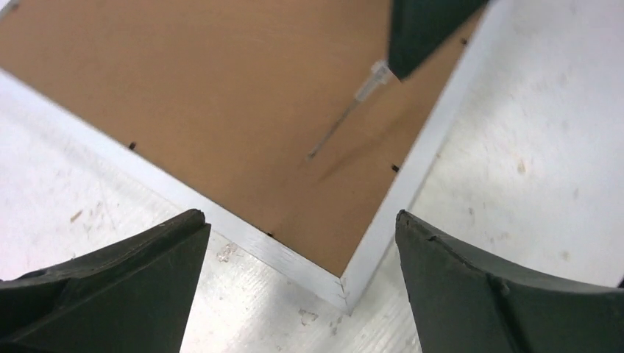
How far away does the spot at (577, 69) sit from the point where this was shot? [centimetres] The spot at (577, 69) has a depth from the camera of 27.2 centimeters.
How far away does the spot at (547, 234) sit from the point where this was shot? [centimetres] The spot at (547, 234) has a depth from the camera of 23.8 centimeters.
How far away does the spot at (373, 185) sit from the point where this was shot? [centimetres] The spot at (373, 185) has a depth from the camera of 23.7 centimeters.
